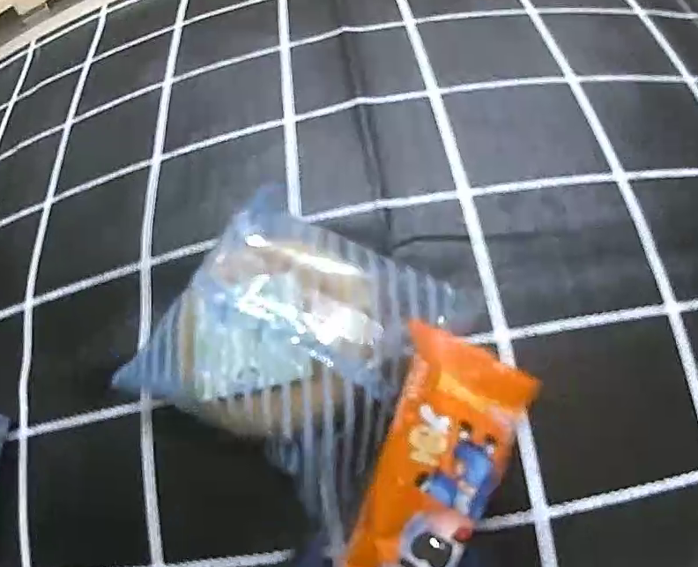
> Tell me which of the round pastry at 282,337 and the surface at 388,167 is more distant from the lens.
The surface at 388,167.
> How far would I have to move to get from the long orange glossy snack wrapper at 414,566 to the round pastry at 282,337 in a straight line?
0.059 m.
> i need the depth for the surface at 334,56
0.203 m.
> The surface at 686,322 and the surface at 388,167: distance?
0.102 m.
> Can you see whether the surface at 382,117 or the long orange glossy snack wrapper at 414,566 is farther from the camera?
The surface at 382,117.
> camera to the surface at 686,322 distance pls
0.132 m.
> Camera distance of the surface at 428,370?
0.107 m.
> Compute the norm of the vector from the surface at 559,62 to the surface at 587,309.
0.106 m.
